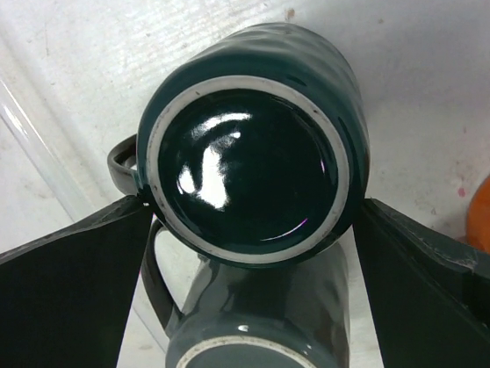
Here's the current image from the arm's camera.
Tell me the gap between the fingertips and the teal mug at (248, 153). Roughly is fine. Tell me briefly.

The separation between the fingertips and the teal mug at (248, 153) measures 3 cm.

